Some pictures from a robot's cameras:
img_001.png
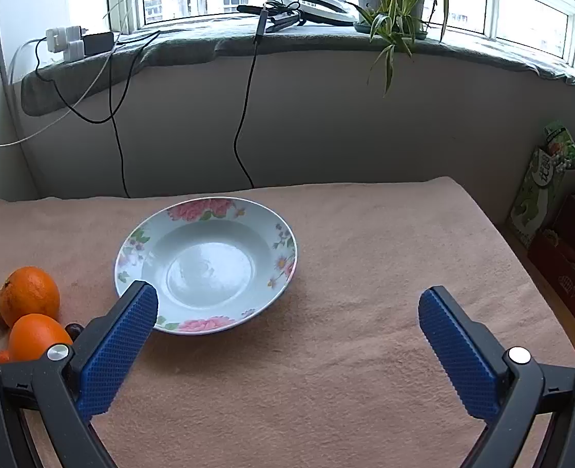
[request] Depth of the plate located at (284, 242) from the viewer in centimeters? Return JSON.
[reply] {"value_cm": 30.7}
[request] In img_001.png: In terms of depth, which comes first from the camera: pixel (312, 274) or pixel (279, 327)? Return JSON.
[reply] {"value": "pixel (279, 327)"}
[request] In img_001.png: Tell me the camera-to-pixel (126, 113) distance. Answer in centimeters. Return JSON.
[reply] {"value_cm": 45.8}
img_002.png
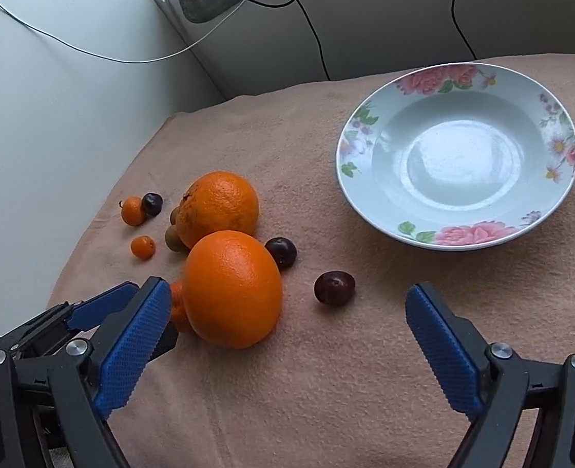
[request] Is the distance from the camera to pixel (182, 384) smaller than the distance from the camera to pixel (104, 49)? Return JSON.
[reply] {"value": true}
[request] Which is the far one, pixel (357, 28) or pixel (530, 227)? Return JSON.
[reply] {"value": "pixel (357, 28)"}
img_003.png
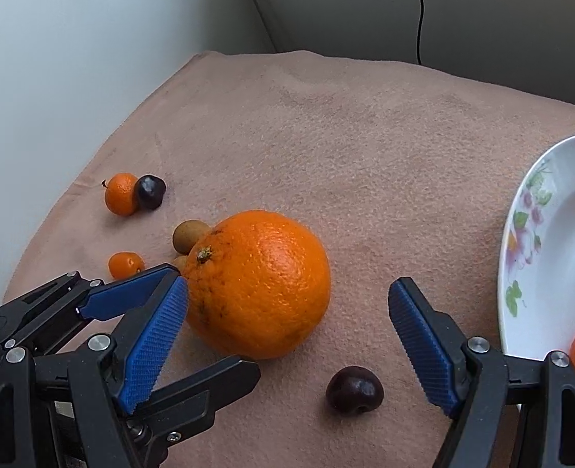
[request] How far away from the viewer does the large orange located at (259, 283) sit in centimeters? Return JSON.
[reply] {"value_cm": 11.9}
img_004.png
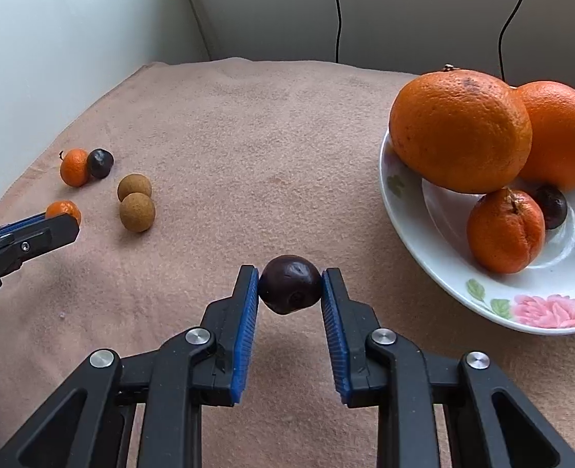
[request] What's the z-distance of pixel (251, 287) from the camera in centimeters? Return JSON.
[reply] {"value_cm": 10.7}
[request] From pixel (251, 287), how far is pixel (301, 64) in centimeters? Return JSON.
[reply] {"value_cm": 26.9}
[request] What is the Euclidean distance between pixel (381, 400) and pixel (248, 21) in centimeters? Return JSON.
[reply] {"value_cm": 51.5}
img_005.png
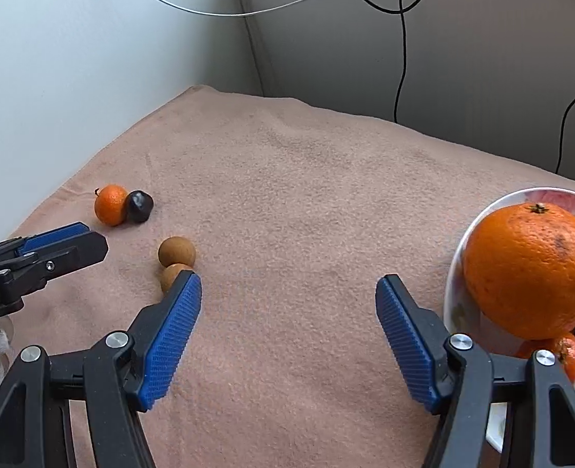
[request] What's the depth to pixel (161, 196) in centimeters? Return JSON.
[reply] {"value_cm": 27.1}
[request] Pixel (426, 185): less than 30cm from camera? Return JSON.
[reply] {"value": true}
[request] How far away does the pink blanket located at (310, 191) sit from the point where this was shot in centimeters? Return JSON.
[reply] {"value_cm": 23.9}
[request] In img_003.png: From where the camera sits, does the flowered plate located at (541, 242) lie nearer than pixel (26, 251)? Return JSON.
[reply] {"value": true}
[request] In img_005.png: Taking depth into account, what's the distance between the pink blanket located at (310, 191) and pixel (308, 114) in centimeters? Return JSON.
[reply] {"value_cm": 11.1}
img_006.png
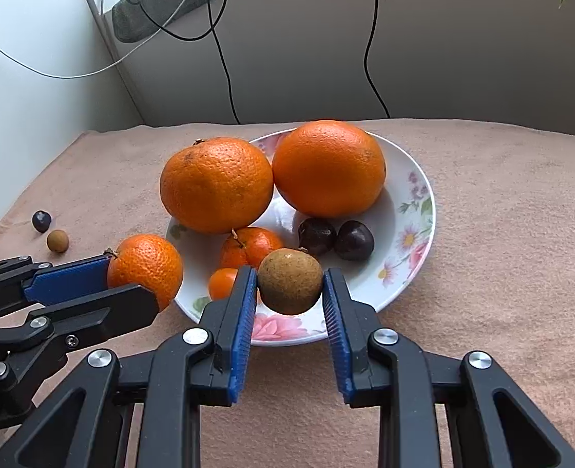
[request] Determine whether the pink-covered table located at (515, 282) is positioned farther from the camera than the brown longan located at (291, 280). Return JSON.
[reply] {"value": true}
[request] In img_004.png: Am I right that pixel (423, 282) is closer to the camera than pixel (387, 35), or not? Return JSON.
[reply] {"value": true}
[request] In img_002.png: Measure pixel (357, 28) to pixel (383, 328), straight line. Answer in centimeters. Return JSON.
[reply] {"value_cm": 41.6}
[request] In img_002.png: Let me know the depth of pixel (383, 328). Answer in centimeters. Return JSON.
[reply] {"value_cm": 16.8}
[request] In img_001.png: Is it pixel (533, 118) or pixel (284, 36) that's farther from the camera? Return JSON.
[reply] {"value": "pixel (533, 118)"}
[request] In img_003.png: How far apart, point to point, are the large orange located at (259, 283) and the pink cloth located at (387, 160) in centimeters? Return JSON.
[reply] {"value_cm": 11.8}
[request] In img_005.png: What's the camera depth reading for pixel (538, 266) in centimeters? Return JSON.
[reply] {"value_cm": 9.1}
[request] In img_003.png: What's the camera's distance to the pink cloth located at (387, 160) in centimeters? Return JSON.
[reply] {"value_cm": 18.7}
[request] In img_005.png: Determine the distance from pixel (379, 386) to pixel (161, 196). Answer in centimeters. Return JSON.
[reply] {"value_cm": 23.3}
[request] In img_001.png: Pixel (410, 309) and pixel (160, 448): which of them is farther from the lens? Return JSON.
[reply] {"value": "pixel (410, 309)"}
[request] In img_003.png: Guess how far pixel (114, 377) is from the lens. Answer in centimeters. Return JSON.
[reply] {"value_cm": 6.6}
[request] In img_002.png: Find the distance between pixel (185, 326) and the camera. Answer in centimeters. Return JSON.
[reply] {"value_cm": 21.5}
